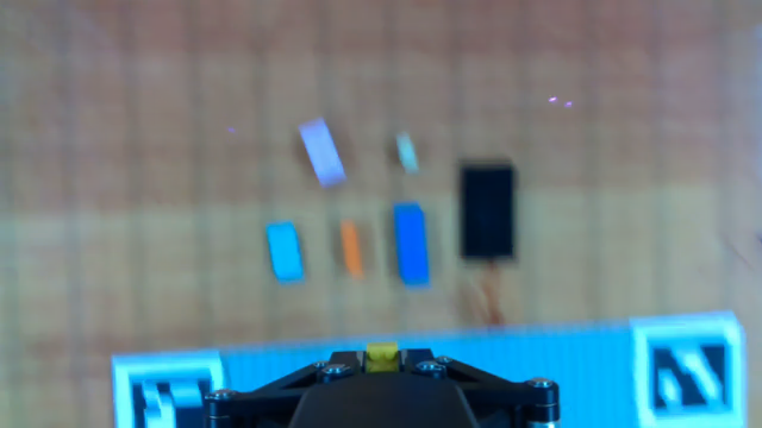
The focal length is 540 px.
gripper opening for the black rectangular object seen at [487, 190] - 32 mm
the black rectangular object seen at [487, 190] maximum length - 58 mm
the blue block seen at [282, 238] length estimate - 37 mm
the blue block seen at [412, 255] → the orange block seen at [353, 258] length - 36 mm
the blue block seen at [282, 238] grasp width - 17 mm
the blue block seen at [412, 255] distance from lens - 323 mm
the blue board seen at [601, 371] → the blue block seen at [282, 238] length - 211 mm
